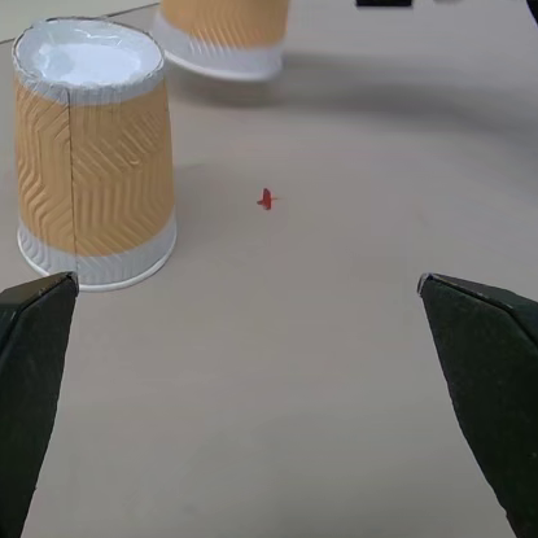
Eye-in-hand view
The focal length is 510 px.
**How long is it, the cup at <93, 158>?**
10.5 centimetres.

**gripper aperture needed for the cup at <93, 158>?**
5.8 centimetres.

**How much distance separates the camera from the cup at <93, 158>?**
18.1 centimetres.

